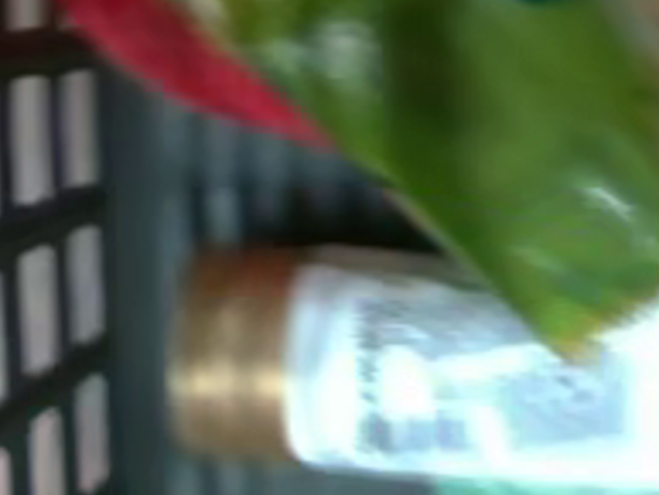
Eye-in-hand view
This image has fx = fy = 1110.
Prompt: What is the distance between the camera and the green packet at 418,11? Answer in a sentence.
Response: As far as I can tell, the green packet at 418,11 is 17.6 cm from the camera.

Prompt: What is the distance between the camera and point 172,291? Answer in a sentence.
Response: As far as I can tell, point 172,291 is 27.7 cm from the camera.

Prompt: What is the distance between the camera and the white tube at 657,387? Answer in a sentence.
Response: As far as I can tell, the white tube at 657,387 is 23.3 cm from the camera.

Prompt: What is the distance between the camera and point 39,35? Answer in a sentence.
Response: As far as I can tell, point 39,35 is 22.7 cm from the camera.

Prompt: What is the distance between the camera and point 63,346? Answer in a sentence.
Response: As far as I can tell, point 63,346 is 24.9 cm from the camera.

Prompt: What is the distance between the camera and point 15,134? Answer in a sentence.
Response: As far as I can tell, point 15,134 is 22.3 cm from the camera.

